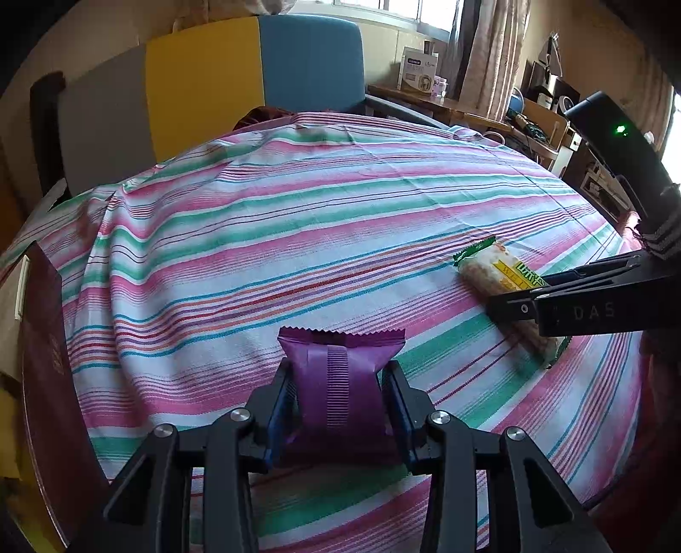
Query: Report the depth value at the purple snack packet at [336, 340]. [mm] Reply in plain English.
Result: Measured from the camera, the purple snack packet at [336, 340] is 107 millimeters away.
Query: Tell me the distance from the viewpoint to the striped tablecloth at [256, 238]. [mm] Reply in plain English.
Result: In this image, the depth of the striped tablecloth at [256, 238] is roughly 188 millimeters.
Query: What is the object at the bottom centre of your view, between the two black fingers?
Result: A purple wrapped packet
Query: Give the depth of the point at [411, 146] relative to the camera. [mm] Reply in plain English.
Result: Along the camera's viewing axis, the point at [411, 146] is 363 millimeters out.
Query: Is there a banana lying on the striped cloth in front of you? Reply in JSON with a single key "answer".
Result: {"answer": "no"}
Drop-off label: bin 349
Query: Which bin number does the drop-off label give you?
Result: The drop-off label says bin 349.
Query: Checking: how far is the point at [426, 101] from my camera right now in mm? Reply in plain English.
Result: The distance from the camera to the point at [426, 101] is 726 millimeters.
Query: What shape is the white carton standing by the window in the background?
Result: Rectangular box
